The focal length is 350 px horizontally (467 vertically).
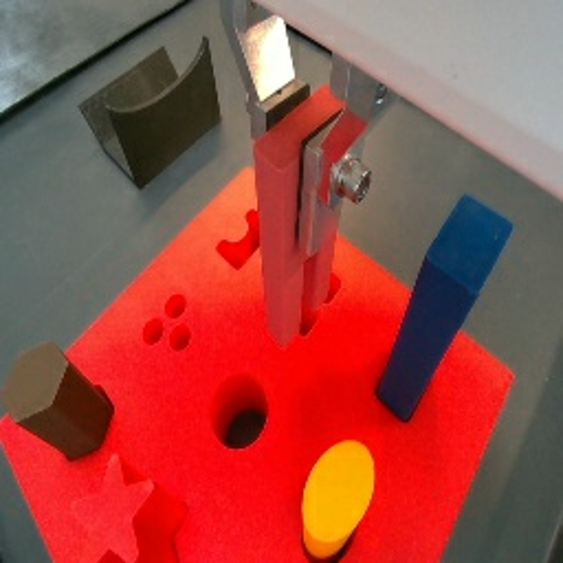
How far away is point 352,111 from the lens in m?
0.11

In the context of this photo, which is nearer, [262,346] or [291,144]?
[291,144]

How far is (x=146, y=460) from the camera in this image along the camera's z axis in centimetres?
19.9

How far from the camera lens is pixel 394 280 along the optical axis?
24.1 cm

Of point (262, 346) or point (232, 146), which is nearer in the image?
point (262, 346)

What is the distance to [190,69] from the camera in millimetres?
360

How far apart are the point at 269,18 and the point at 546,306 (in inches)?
11.33

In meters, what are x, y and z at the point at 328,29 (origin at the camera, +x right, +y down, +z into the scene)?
(0.013, -0.044, 0.080)

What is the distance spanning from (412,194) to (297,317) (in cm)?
22.2

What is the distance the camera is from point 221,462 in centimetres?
19.5

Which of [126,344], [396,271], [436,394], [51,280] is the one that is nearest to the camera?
[436,394]

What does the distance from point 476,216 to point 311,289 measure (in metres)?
0.08

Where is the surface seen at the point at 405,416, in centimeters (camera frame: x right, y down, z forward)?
(7.4, 5.6, 19.4)

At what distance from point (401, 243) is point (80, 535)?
0.950ft

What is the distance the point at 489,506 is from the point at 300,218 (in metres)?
0.20

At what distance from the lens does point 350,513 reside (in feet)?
0.45

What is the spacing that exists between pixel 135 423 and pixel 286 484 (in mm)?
96

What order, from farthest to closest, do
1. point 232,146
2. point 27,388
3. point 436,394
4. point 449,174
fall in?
point 232,146, point 449,174, point 436,394, point 27,388

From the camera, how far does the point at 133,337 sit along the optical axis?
23.5cm

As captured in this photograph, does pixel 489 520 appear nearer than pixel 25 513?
Yes

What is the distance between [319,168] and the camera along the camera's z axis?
11.3 centimetres

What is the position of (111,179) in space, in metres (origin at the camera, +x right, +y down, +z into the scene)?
(-0.184, -0.088, 0.385)

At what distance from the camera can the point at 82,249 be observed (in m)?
0.34
